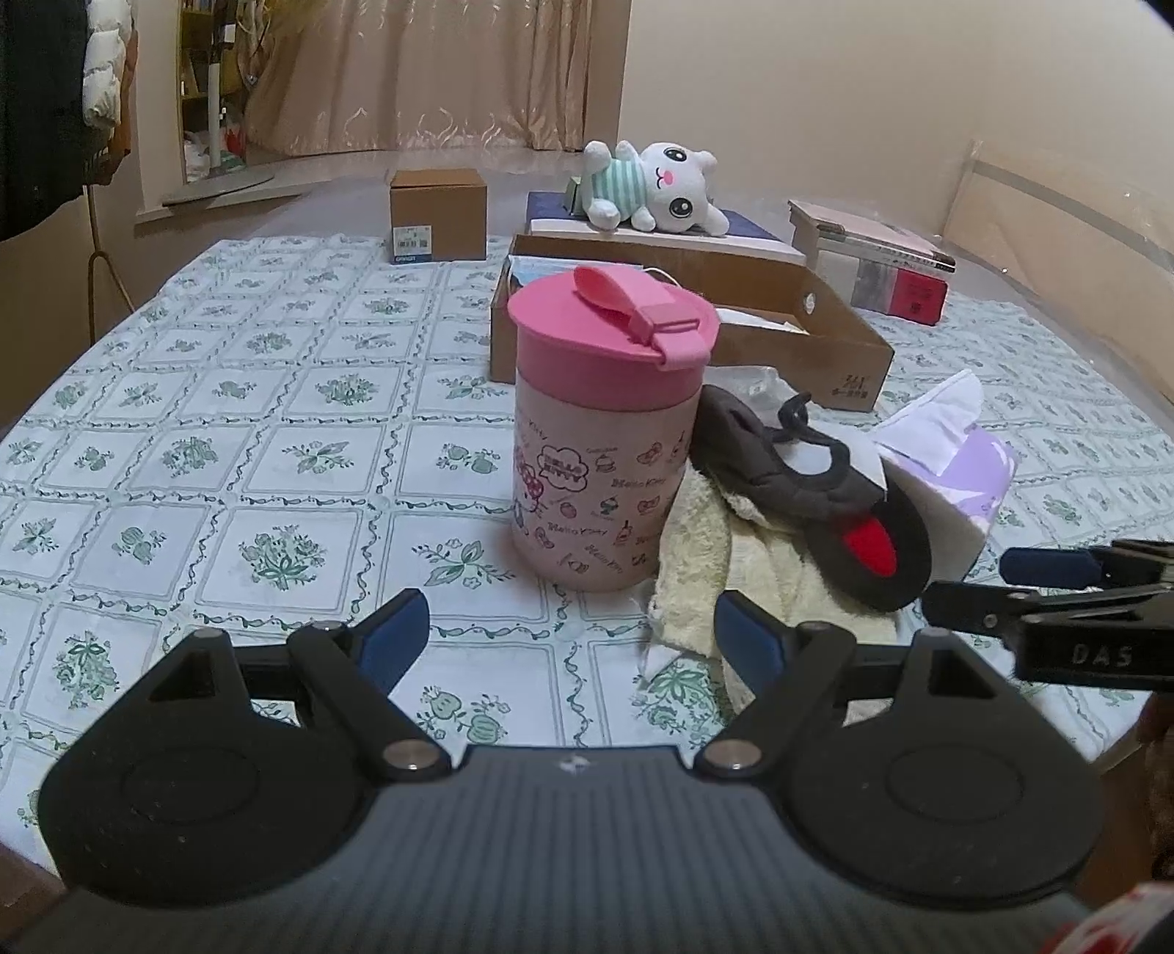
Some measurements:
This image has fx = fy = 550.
Query: The small carton seen at (438, 207) is fixed in place; which horizontal direction should the cream towel seen at (719, 544) be shifted to reach it?
Result: Left
Query: Using the small carton seen at (438, 207) as the baseline, is the cream towel seen at (719, 544) closer to the camera or farther from it?
Result: Closer
Query: Against the small carton seen at (438, 207) as a reference, what is the depth of the pink cup relative to the camera? Answer farther or closer.
Result: Closer
Query: Is the pink cup over 16 cm across? Return a boolean.
Result: False
